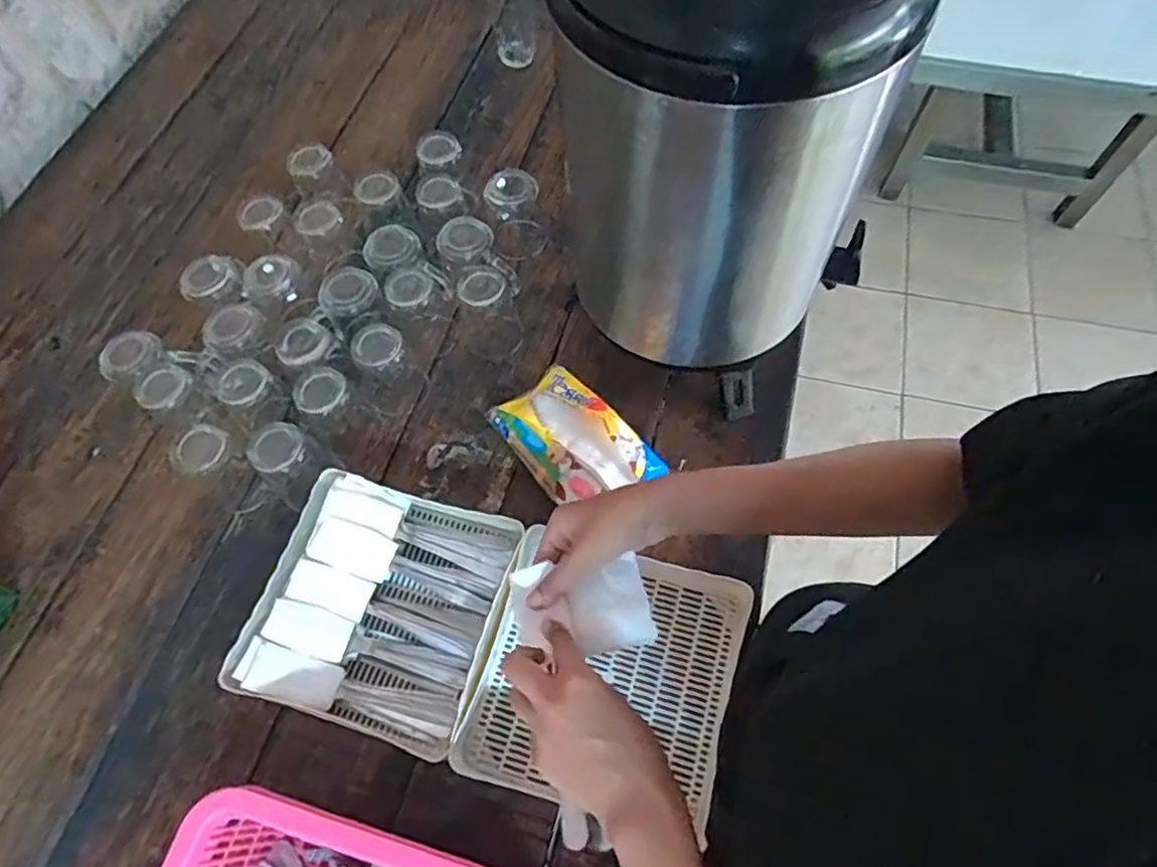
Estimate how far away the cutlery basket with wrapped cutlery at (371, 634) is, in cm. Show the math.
Edge pixels: (413, 496), (334, 723)
Real size ≈ 22.5 cm
Size in pixels = √((413 - 334)² + (723 - 496)²) = 240 px
Focal length ≈ 640 px
Depth = focal length × real size / size in pixels = 640 × 22.5 / 240 = 60.0 cm
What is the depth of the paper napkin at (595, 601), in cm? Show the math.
Edge pixels: (509, 604), (651, 604)
Real size ≈ 10.2 cm
Size in pixels = 651 - 509 = 142 px
Depth = focal length × real size / size in pixels = 640 × 10.2 / 142 = 46.0 cm
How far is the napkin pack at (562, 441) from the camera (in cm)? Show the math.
Edge pixels: (552, 365), (645, 480)
Real size ≈ 15.4 cm
Size in pixels = √((645 - 552)² + (480 - 365)²) = 148 px
Depth = focal length × real size / size in pixels = 640 × 15.4 / 148 = 66.6 cm
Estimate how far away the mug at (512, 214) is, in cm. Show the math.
Edge pixels: (506, 168), (528, 258)
Real size ≈ 11.5 cm
Size in pixels = √((528 - 506)² + (258 - 168)²) = 93 px
Depth = focal length × real size / size in pixels = 640 × 11.5 / 93 = 79.1 cm
